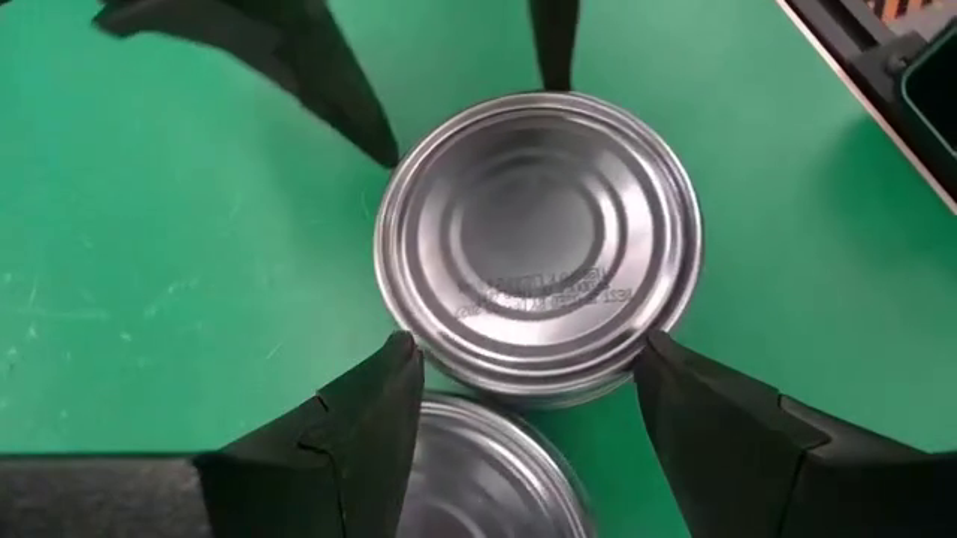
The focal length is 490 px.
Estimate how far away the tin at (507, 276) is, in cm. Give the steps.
Real span: about 7.3 cm
Edge pixels: (429, 354), (652, 132)
Apparent span = sqrt((652 - 429)^2 + (354 - 132)^2) = 315 px
Distance from the camera = focal length * real span / apparent span = 490 * 7.3 / 315 = 11.4 cm
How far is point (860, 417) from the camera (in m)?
0.13
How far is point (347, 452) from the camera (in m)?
0.06
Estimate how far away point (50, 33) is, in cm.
20.6
